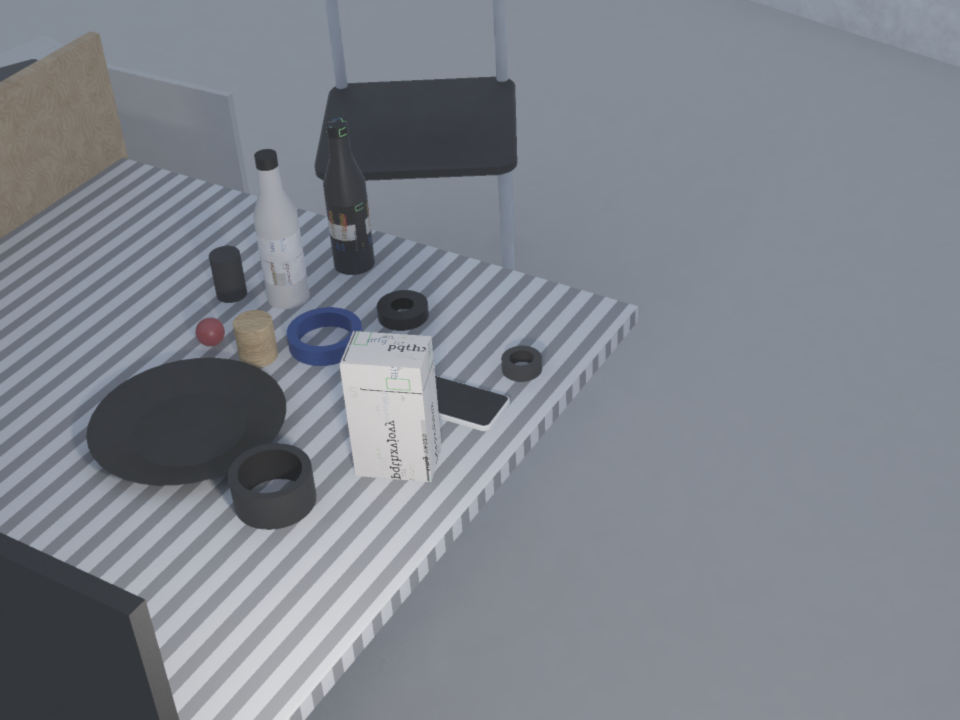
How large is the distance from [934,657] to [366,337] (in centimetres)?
138.5

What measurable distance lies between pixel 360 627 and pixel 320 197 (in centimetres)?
248.0

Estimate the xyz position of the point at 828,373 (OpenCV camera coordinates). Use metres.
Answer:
(0.770, 0.030, 3.179)

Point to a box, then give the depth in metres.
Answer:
(391,405), 1.656 metres

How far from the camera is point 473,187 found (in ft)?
12.78

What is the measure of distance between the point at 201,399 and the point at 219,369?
52mm

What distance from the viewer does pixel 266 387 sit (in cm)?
185.6

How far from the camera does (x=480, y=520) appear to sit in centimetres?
286.8

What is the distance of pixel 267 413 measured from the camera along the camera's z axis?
1.82 meters

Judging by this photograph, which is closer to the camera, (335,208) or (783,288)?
(335,208)

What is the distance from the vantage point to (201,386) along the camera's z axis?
74.07 inches

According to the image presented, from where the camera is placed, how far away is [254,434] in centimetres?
179.4

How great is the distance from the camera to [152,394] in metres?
1.87

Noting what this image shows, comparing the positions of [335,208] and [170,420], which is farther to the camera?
[335,208]

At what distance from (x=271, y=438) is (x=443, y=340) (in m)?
0.30

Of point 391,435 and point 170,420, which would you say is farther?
point 170,420

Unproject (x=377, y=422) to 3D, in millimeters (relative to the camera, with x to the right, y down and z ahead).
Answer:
(-119, 73, 1676)

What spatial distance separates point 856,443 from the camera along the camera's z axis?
2991 mm
